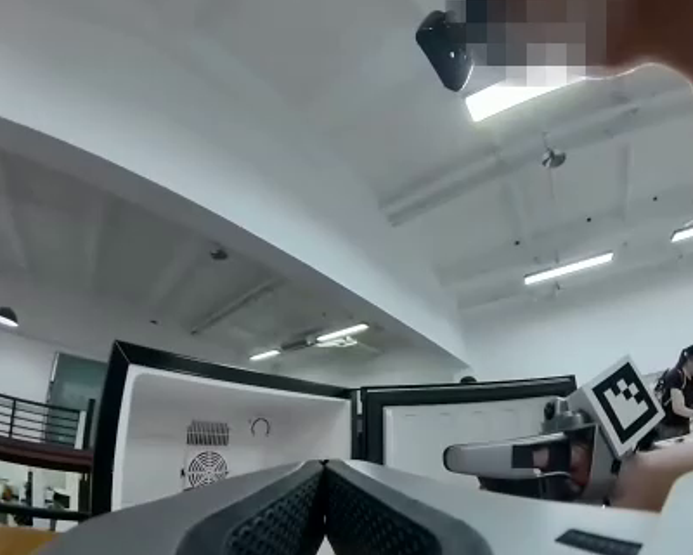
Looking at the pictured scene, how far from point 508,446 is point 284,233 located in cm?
165.9

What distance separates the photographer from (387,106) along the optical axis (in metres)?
2.307

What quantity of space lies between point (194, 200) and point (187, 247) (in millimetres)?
1865

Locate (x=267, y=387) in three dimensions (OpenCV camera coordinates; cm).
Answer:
(-11.1, 15.3, 33.5)

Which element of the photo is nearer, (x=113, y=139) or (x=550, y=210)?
(x=113, y=139)

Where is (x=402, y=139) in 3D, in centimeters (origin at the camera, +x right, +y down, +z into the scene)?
(56.3, -138.3, 255.3)

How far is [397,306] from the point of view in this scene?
2.619 m

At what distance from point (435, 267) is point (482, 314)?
5.053 ft

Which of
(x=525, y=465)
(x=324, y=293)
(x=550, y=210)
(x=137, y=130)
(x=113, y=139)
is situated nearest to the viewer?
(x=525, y=465)

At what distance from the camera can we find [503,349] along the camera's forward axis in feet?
13.606

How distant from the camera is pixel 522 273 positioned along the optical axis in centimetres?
382.8

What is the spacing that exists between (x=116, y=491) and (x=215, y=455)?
0.930 ft

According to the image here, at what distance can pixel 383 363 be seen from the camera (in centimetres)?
506.0

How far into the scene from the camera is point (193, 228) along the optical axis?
133.5cm

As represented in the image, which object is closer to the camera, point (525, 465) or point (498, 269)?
point (525, 465)

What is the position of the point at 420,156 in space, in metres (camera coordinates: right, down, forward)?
(0.764, -1.268, 2.685)

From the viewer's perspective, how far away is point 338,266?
2.032 meters

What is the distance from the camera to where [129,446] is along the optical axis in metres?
0.290

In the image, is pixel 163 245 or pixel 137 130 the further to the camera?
pixel 163 245

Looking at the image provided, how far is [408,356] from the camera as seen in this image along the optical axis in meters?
4.893

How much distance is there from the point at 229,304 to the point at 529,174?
4356mm

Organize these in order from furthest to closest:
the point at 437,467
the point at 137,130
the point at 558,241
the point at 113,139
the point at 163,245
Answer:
the point at 558,241 > the point at 163,245 > the point at 137,130 > the point at 113,139 > the point at 437,467

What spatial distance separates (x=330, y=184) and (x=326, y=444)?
2328 mm
